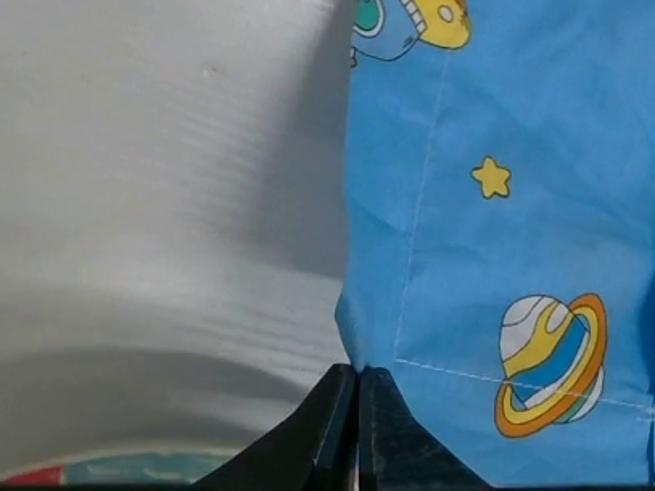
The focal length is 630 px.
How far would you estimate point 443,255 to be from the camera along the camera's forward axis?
193 mm

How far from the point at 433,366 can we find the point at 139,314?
0.092 meters

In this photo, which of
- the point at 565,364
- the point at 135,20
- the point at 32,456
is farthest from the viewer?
the point at 565,364

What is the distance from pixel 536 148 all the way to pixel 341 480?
13.4 centimetres

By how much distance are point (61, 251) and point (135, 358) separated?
0.036 m

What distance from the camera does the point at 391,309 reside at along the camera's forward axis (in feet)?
0.623

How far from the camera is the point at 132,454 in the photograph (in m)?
0.174

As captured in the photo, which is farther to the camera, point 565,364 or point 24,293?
point 565,364

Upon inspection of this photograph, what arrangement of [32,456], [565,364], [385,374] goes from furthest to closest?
[565,364]
[32,456]
[385,374]

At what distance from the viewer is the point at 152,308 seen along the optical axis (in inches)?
7.07

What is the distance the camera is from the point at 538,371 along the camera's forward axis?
0.220 metres

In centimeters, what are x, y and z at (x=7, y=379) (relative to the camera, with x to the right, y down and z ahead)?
(-8.7, 3.7, 17.5)

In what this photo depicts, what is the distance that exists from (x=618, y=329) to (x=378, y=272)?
0.354ft

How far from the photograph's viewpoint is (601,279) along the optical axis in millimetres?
219

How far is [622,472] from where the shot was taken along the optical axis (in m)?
0.245

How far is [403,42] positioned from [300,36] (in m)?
0.028

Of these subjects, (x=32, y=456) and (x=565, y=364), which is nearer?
(x=32, y=456)

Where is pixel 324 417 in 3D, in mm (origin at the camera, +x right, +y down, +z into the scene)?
(-1, 29, 104)

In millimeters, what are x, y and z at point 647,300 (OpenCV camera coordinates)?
(122, 20, 228)

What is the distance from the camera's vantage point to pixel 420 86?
18.1cm

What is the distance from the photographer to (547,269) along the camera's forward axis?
0.690 ft

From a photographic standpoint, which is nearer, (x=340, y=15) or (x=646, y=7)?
(x=340, y=15)

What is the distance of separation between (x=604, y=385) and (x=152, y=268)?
17.2 centimetres
